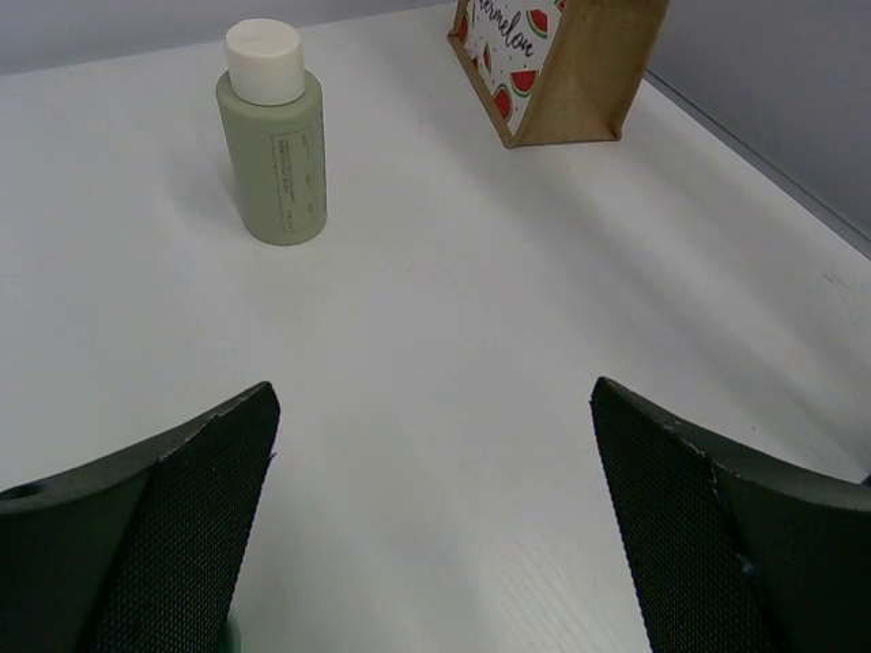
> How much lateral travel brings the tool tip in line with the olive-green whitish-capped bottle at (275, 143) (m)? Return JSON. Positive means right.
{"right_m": -0.103}
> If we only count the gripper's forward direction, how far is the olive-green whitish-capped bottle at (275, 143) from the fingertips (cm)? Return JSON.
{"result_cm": 22.7}
